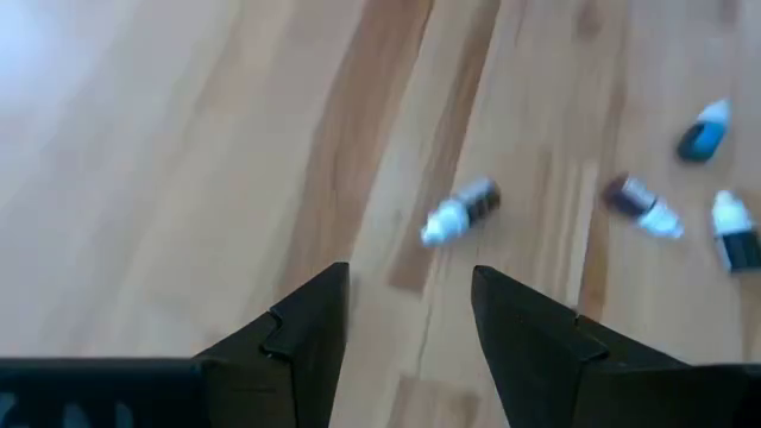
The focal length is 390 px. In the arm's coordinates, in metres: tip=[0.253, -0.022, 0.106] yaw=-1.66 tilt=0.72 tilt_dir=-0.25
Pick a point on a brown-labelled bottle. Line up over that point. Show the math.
Brown-labelled bottle: at (630, 200)
Going straight down, the gripper lands at: (376, 320)
Error right in the picture ~ 0.148 m
Error up in the picture ~ 0.067 m
Picture right, in the arm's axes = (cos(yaw), sin(yaw)) = (cos(-1.66), sin(-1.66)) = (-0.089, -0.996)
Picture up, in the arm's axes = (-sin(yaw), cos(yaw)) = (0.996, -0.089)
Move = error right * picture right + error up * picture up = 0.148 * (-0.089, -0.996) + 0.067 * (0.996, -0.089) = (0.054, -0.153) m
Target = tip + move = (0.253, -0.022) + (0.054, -0.153) = (0.307, -0.175) m
Length of the move = sqrt(0.054**2 + (-0.153)**2) = 0.162 m
Lined up already (within 0.02 m)? 0.162 >= 0.02, so no
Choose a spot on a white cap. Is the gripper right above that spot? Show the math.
White cap: at (733, 221)
Going straight down, the gripper lands at: (376, 320)
Error right in the picture ~ 0.213 m
Error up in the picture ~ 0.057 m
Picture right, in the arm's axes = (cos(yaw), sin(yaw)) = (cos(-1.66), sin(-1.66)) = (-0.089, -0.996)
Picture up, in the arm's axes = (-sin(yaw), cos(yaw)) = (0.996, -0.089)
Move = error right * picture right + error up * picture up = 0.213 * (-0.089, -0.996) + 0.057 * (0.996, -0.089) = (0.038, -0.217) m
Target = tip + move = (0.253, -0.022) + (0.038, -0.217) = (0.291, -0.239) m
Length of the move = sqrt(0.038**2 + (-0.217)**2) = 0.220 m
Lined up (within 0.02 m)? 0.220 >= 0.02, so no
